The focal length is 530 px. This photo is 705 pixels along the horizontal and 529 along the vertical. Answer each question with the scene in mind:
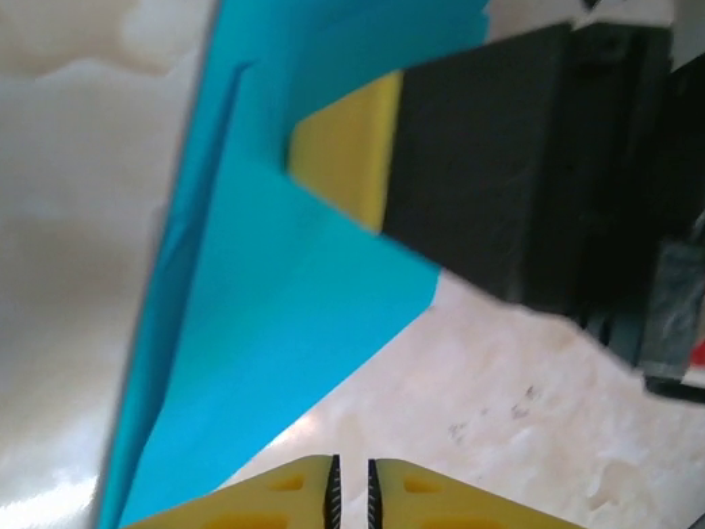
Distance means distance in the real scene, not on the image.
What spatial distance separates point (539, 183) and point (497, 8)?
111mm

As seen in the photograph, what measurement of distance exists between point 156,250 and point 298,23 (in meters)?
0.072

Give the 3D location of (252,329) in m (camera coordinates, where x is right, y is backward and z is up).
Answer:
(-0.028, -0.146, -0.018)

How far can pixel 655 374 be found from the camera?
91mm

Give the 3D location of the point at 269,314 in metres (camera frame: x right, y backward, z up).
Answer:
(-0.023, -0.149, -0.014)

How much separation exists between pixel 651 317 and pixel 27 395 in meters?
0.127

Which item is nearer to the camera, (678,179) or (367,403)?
(678,179)

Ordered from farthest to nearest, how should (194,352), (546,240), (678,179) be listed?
(194,352) → (546,240) → (678,179)

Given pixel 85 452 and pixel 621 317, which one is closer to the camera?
pixel 621 317

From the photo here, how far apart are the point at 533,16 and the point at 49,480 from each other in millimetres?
215

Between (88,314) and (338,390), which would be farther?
(338,390)

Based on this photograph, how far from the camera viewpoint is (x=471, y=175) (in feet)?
0.364

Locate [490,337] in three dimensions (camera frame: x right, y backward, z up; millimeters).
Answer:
(53, -205, -28)

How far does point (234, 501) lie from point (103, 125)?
0.293 ft

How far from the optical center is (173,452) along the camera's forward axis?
0.444 ft

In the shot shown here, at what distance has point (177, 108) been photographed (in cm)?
12.9

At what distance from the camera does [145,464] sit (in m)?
0.131

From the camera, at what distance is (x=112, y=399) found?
0.412ft

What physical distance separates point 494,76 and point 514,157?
0.055 ft

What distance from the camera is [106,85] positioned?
0.120m

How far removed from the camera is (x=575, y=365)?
243mm

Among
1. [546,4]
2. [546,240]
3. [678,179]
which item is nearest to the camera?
[678,179]

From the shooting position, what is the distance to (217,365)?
141 millimetres
